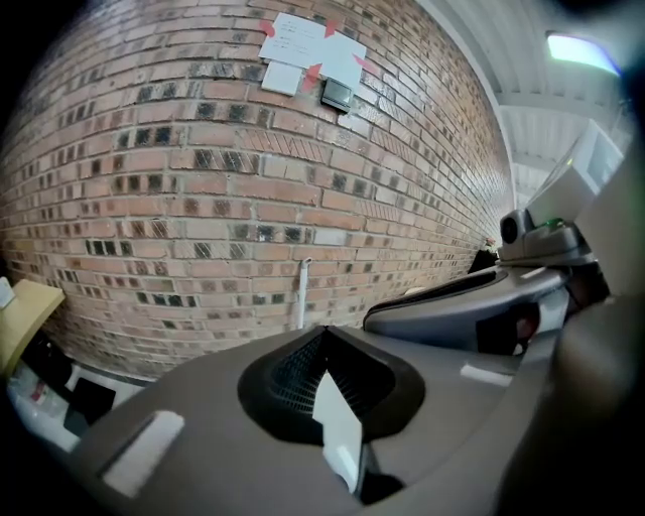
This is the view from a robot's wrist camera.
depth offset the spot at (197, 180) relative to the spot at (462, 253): -89cm
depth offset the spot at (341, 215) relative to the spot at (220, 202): 15cm
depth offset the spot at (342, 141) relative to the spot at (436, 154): -16cm
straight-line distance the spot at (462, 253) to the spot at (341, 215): 146cm
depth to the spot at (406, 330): 6cm
